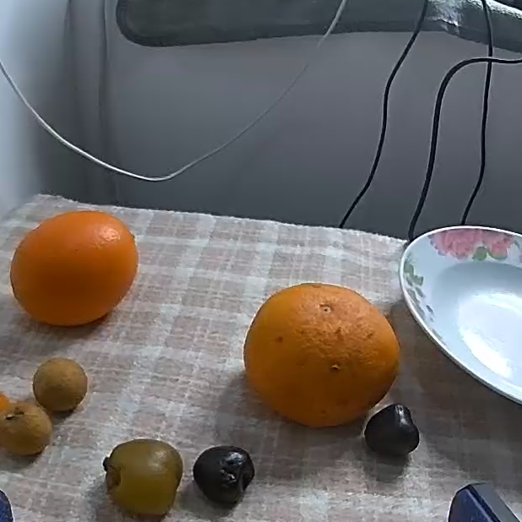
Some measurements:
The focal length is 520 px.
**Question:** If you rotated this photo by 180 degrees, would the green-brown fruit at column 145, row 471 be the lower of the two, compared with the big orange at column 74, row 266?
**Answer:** no

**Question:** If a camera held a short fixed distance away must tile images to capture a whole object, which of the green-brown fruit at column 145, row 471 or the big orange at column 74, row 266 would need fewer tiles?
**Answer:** the green-brown fruit

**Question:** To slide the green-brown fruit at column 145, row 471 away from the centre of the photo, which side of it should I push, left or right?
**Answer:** right

